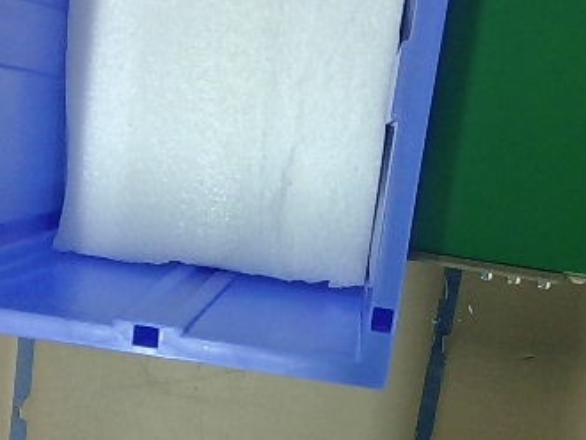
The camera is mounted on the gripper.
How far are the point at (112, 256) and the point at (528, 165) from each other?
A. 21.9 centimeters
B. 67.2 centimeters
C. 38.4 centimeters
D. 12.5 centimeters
A.
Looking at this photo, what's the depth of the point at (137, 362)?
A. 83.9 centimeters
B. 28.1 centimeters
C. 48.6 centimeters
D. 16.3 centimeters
C.
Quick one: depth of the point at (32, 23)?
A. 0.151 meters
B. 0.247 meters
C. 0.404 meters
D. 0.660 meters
C.
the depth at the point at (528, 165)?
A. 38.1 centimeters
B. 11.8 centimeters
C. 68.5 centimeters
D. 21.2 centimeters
A.
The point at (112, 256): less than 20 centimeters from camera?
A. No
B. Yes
A.
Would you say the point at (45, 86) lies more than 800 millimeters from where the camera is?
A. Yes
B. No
B.
